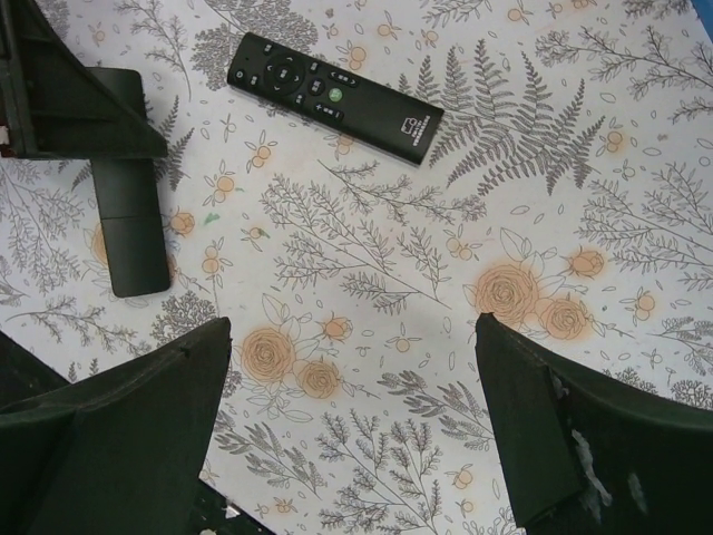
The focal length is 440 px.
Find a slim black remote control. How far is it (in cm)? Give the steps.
Position in the image: (390, 119)
Endpoints: (235, 56), (432, 138)
Apparent size = sqrt((432 - 235)**2 + (138 - 56)**2) = 213 px
Actual size ~ 15.0 cm
Distance from the camera = focal length * actual size / apparent size = 440 * 15.0 / 213 = 31.0 cm
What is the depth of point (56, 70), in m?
0.245
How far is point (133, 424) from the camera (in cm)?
8.5
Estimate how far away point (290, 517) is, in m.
0.315
